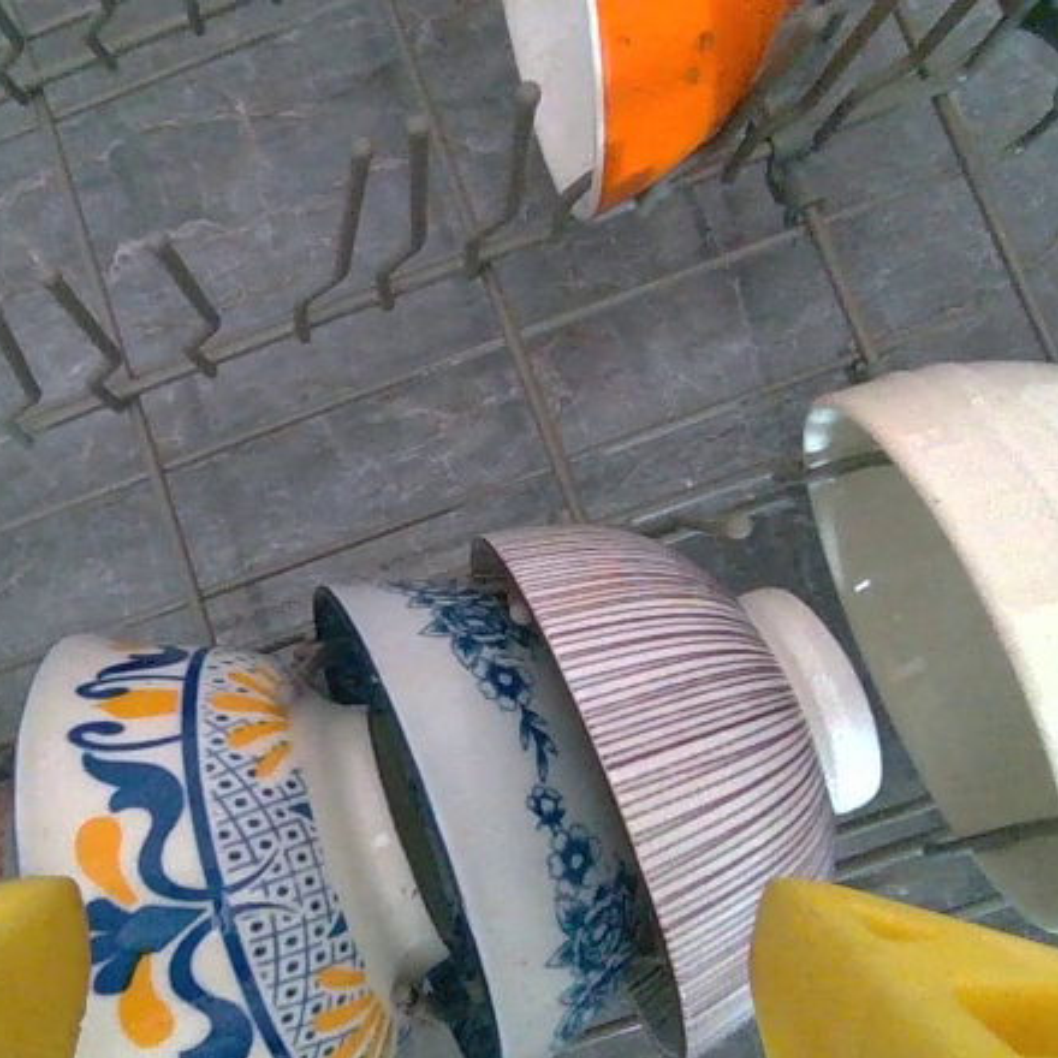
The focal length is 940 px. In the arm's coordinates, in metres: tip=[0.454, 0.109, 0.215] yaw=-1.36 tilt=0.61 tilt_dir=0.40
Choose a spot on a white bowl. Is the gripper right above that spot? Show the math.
White bowl: at (1011, 626)
Going straight down, the gripper lands at: (469, 838)
Offset right in the image ≈ 0.082 m
Offset up in the image ≈ 0.033 m
Image right, in the arm's axes = (cos(yaw), sin(yaw)) = (cos(-1.36), sin(-1.36)) = (0.209, -0.978)
Image up, in the arm's axes = (-sin(yaw), cos(yaw)) = (0.978, 0.209)
Move = offset right × image right + offset up × image up = 0.082 × (0.209, -0.978) + 0.033 × (0.978, 0.209) = (0.049, -0.073) m
Target = tip + move = (0.454, 0.109) + (0.049, -0.073) = (0.503, 0.036) m
Length of the move = √(0.049² + (-0.073)²) = 0.088 m
Lined up (within 0.02 m)? 0.088 ≥ 0.02, so no
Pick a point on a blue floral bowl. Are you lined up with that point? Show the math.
Blue floral bowl: at (482, 818)
Going straight down, the gripper lands at: (469, 838)
Offset right in the image ≈ 0.002 m
Offset up in the image ≈ 0.003 m
Image right, in the arm's axes = (cos(yaw), sin(yaw)) = (cos(-1.36), sin(-1.36)) = (0.209, -0.978)
Image up, in the arm's axes = (-sin(yaw), cos(yaw)) = (0.978, 0.209)
Move = offset right × image right + offset up × image up = 0.002 × (0.209, -0.978) + 0.003 × (0.978, 0.209) = (0.003, -0.001) m
Target = tip + move = (0.454, 0.109) + (0.003, -0.001) = (0.457, 0.108) m
Length of the move = √(0.003² + (-0.001)²) = 0.003 m
Lined up (within 0.02 m)? 0.003 < 0.02, so yes
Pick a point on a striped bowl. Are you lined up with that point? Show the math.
Striped bowl: at (674, 722)
Going straight down, the gripper lands at: (469, 838)
Offset right in the image ≈ 0.033 m
Offset up in the image ≈ 0.019 m
Image right, in the arm's axes = (cos(yaw), sin(yaw)) = (cos(-1.36), sin(-1.36)) = (0.209, -0.978)
Image up, in the arm's axes = (-sin(yaw), cos(yaw)) = (0.978, 0.209)
Move = offset right × image right + offset up × image up = 0.033 × (0.209, -0.978) + 0.019 × (0.978, 0.209) = (0.025, -0.028) m
Target = tip + move = (0.454, 0.109) + (0.025, -0.028) = (0.479, 0.081) m
Length of the move = √(0.025² + (-0.028)²) = 0.038 m
Lined up (within 0.02 m)? 0.038 ≥ 0.02, so no
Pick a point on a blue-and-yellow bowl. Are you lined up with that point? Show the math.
Blue-and-yellow bowl: at (205, 890)
Going straight down, the gripper lands at: (469, 838)
Offset right in the image ≈ -0.039 m
Offset up in the image ≈ -0.006 m
Image right, in the arm's axes = (cos(yaw), sin(yaw)) = (cos(-1.36), sin(-1.36)) = (0.209, -0.978)
Image up, in the arm's axes = (-sin(yaw), cos(yaw)) = (0.978, 0.209)
Move = offset right × image right + offset up × image up = -0.039 × (0.209, -0.978) + (-0.006) × (0.978, 0.209) = (-0.014, 0.037) m
Target = tip + move = (0.454, 0.109) + (-0.014, 0.037) = (0.440, 0.146) m
Length of the move = √((-0.014)² + 0.037²) = 0.040 m
Lined up (within 0.02 m)? 0.040 ≥ 0.02, so no
